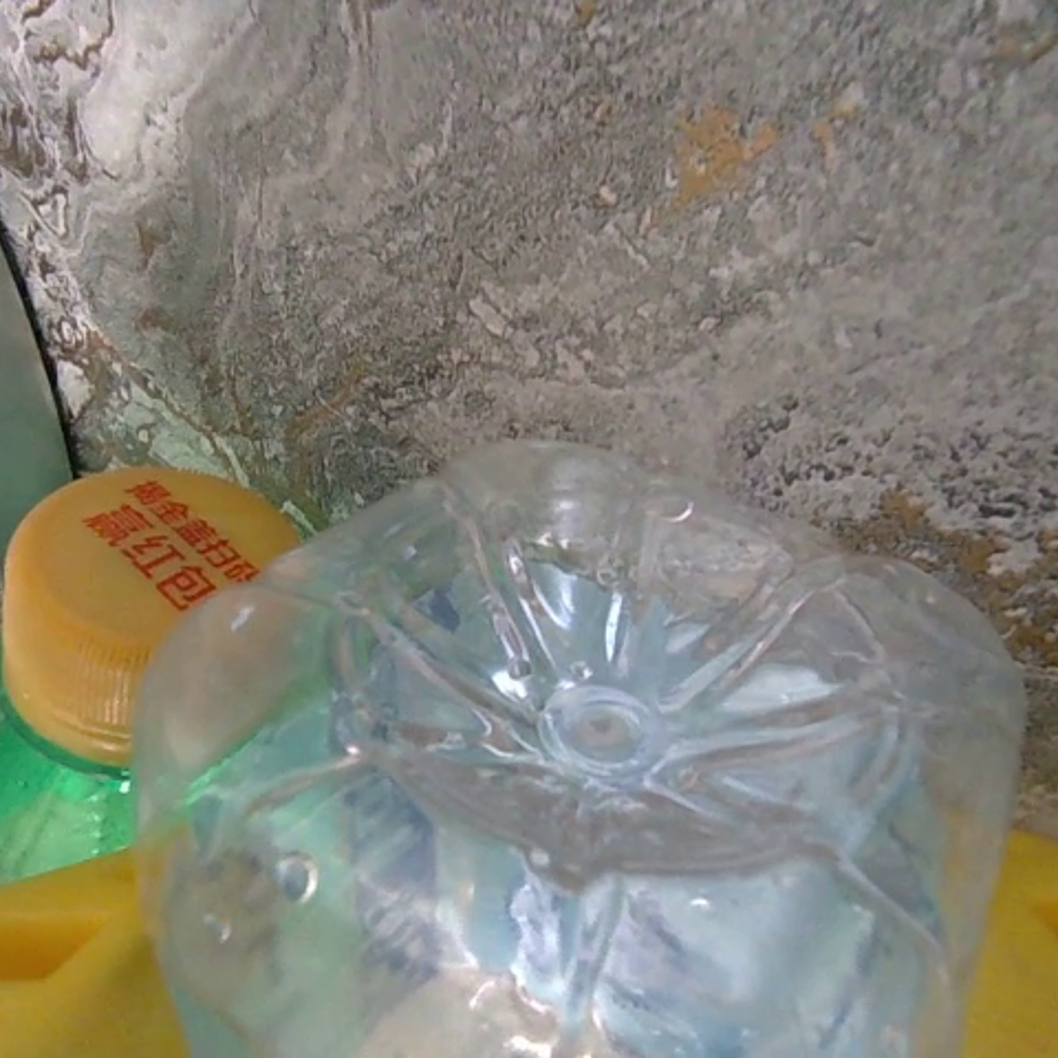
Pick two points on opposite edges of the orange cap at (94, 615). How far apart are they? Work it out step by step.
Actual size ≈ 3.0 cm
Opposite edges: (18, 713), (204, 475)
Apparent size = sqrt((204 - 18)^2 + (713 - 475)^2) = 302 px
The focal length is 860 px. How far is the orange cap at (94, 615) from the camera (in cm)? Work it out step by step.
Depth = focal length * actual size / apparent size = 860 * 3.0 / 302 = 8.5 cm
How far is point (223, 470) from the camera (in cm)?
13.2
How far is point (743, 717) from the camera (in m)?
0.073
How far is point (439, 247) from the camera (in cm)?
9.3
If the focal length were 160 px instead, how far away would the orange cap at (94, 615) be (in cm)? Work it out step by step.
Depth = focal length * actual size / apparent size = 160 * 3.0 / 302 = 1.6 cm
